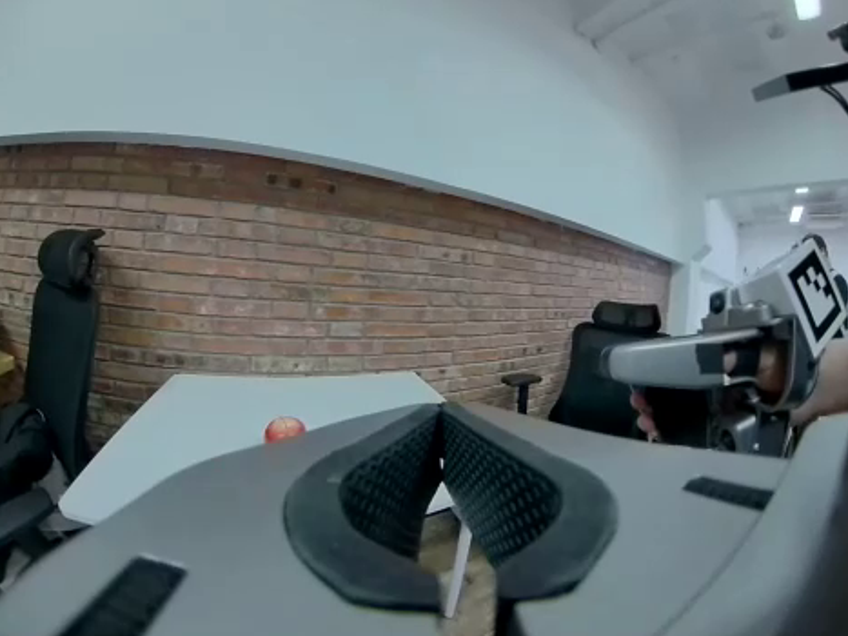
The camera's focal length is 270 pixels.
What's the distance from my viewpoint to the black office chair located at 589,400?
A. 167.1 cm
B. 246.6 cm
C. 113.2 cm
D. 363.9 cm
C
